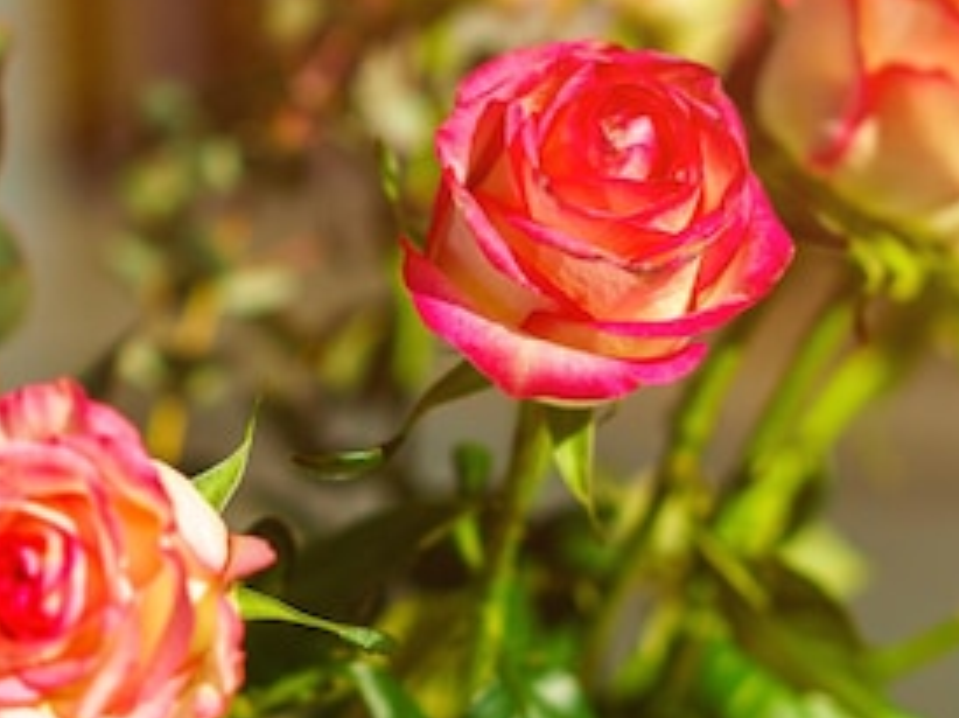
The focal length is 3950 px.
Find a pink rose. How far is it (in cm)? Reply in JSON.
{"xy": [54, 593], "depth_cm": 56.8}
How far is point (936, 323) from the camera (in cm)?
76.0
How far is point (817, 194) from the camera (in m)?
0.661
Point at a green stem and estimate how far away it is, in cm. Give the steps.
Location: (509, 534)
Edge pixels: (481, 684), (533, 404)
Apparent size = √((533 - 481)² + (684 - 404)²) = 285 px
Physical size ≈ 4.7 cm
Distance from the camera = focal length × physical size / apparent size = 3950 × 4.7 / 285 = 65.1 cm
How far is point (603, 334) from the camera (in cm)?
58.2
